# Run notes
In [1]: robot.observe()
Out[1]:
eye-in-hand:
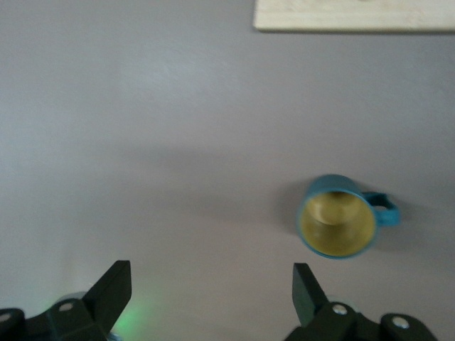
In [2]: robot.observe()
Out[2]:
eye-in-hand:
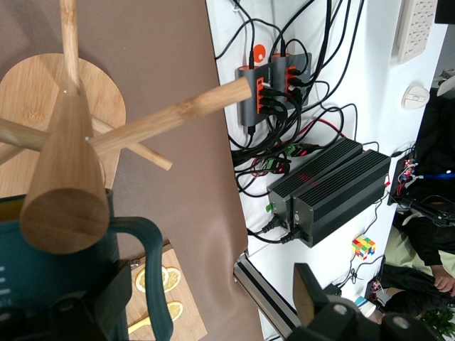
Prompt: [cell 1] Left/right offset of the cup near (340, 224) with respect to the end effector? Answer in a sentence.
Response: Measured left/right from the fingertips, the cup near (340, 224) sits 16.1 centimetres to the right.

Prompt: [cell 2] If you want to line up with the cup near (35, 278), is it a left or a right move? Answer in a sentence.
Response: Aligning the TCP with the cup near (35, 278) requires a shift to the left.

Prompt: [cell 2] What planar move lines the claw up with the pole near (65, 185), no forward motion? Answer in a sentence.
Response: Pointing the fingers straight at the pole near (65, 185) calls for a shift of 5.3 centimetres to the left and 6.3 centimetres up.

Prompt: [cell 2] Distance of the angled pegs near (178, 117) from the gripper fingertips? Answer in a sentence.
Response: The distance from the fingertips to the angled pegs near (178, 117) is 9.5 centimetres.

